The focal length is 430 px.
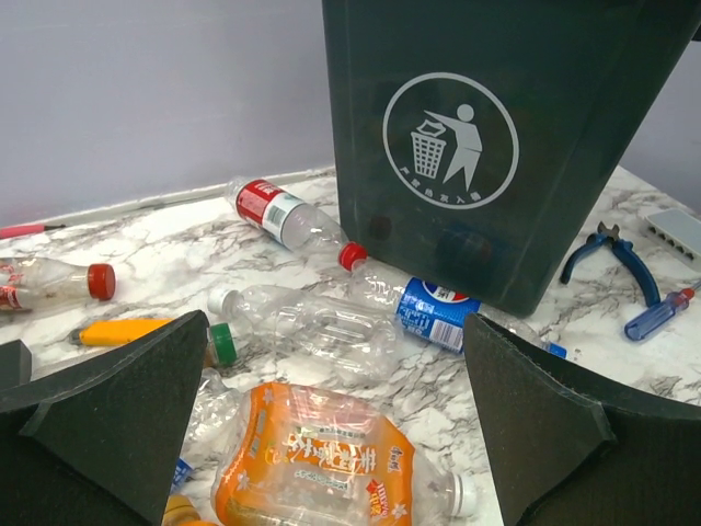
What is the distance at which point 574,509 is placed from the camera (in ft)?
0.25

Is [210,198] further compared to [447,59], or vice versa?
[210,198]

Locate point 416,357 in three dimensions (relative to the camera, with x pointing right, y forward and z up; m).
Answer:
(0.066, 0.453, -0.094)

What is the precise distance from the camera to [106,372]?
92mm

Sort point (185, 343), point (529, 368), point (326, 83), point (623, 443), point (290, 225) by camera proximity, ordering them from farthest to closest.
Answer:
point (326, 83), point (290, 225), point (185, 343), point (529, 368), point (623, 443)

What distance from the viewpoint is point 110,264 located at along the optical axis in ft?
1.63

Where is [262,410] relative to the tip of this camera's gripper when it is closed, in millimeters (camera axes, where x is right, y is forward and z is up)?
(-65, 187, -93)

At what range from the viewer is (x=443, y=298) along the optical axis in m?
0.44

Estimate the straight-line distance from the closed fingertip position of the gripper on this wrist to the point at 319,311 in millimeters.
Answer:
302

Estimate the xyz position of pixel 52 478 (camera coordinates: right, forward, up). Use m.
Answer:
(-0.052, 0.073, -0.036)

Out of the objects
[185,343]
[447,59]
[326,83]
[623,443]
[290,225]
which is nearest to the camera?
[623,443]

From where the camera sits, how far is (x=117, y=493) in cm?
9.3

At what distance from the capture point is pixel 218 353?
41.0 cm

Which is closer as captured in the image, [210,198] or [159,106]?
[159,106]

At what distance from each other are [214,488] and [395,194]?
319mm

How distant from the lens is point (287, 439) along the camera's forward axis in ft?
1.09

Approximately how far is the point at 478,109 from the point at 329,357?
0.876 feet

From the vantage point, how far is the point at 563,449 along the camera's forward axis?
0.258 feet

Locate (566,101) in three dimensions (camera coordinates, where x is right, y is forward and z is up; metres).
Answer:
(0.157, 0.314, 0.123)

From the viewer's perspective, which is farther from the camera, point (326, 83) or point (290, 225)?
point (326, 83)

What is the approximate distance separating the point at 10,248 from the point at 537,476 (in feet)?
2.26

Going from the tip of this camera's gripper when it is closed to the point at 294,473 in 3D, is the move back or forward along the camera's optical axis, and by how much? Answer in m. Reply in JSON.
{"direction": "forward", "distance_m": 0.166}

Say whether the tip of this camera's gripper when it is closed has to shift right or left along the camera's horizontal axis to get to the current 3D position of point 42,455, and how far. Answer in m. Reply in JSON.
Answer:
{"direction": "left", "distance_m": 0.045}

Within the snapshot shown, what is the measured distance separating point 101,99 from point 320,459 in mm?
534

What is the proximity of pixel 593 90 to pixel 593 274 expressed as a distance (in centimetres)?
31.9

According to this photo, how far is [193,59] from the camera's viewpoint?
572 millimetres

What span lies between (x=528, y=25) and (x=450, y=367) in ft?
1.02
